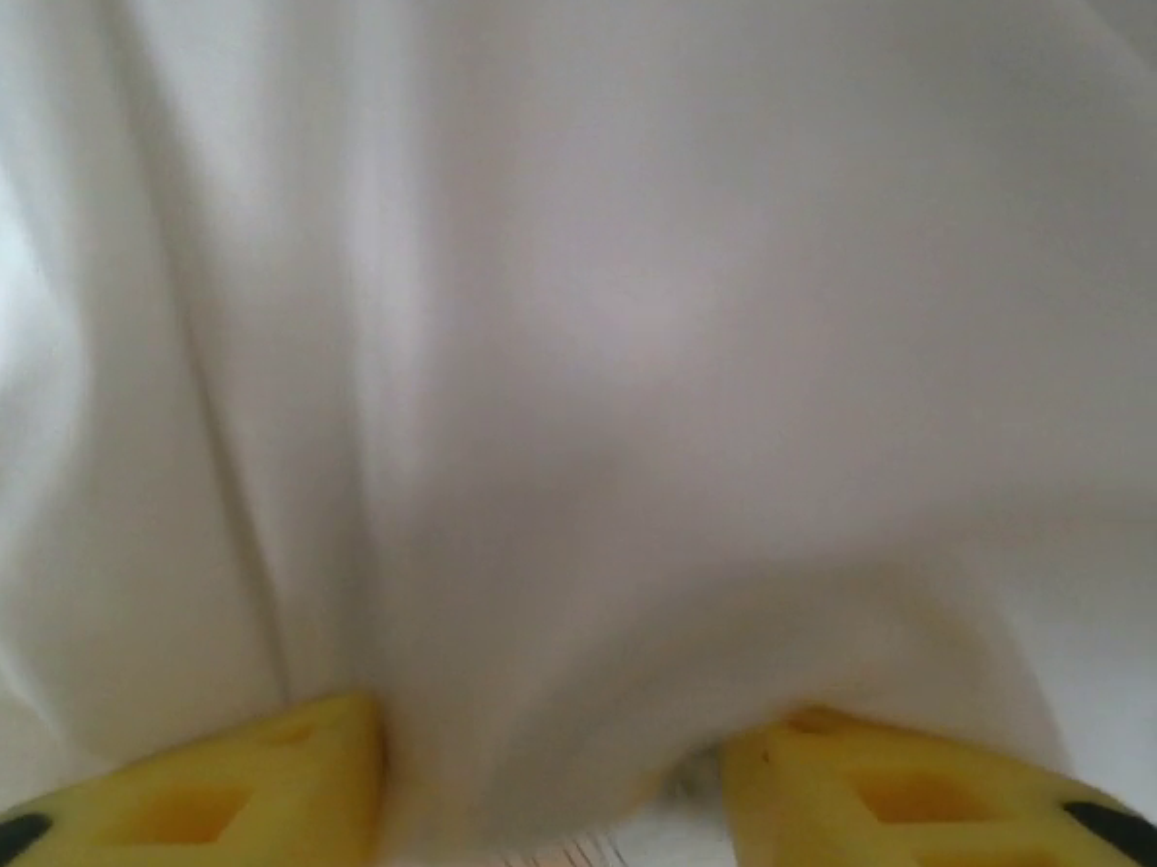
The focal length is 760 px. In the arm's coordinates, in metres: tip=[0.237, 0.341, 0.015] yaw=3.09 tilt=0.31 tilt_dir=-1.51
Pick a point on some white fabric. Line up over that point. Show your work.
White fabric: at (606, 369)
Where the gripper would land: (551, 720)
Offset right in the picture ≈ 0.007 m
Offset up in the picture ≈ 0.044 m
Picture right, in the arm's axes = (cos(yaw), sin(yaw)) = (cos(3.09), sin(3.09)) = (-0.999, 0.052)
Picture up, in the arm's axes = (-sin(yaw), cos(yaw)) = (-0.052, -0.999)
Move = offset right · picture right + offset up · picture up = 0.007 · (-0.999, 0.052) + 0.044 · (-0.052, -0.999) = (-0.009, -0.044) m
Target = tip + move = (0.237, 0.341) + (-0.009, -0.044) = (0.228, 0.297) m
Length of the move = √((-0.009)² + (-0.044)²) = 0.045 m
Lined up to begin with (within 0.02 m)? 0.045 ≥ 0.02, so no
